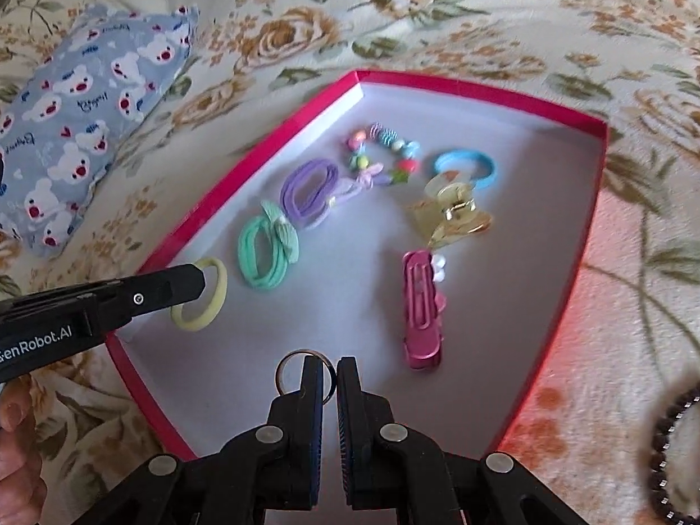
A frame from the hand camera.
How far would I have to move to get from the magenta hair clip at pixel (422, 267) to the red-rimmed white tray at pixel (204, 387) in a straight line? Use a full sentence. The magenta hair clip at pixel (422, 267) and the red-rimmed white tray at pixel (204, 387) are 13.1cm apart.
will need to grip the magenta hair clip at pixel (422, 267), how wide is it
Use a full sentence. The span of the magenta hair clip at pixel (422, 267) from edge to edge is 1.7cm.
Where along the depth axis is the red-rimmed white tray at pixel (204, 387), counting from the camera? Use a full sentence. The camera sees the red-rimmed white tray at pixel (204, 387) at a depth of 17.5cm.
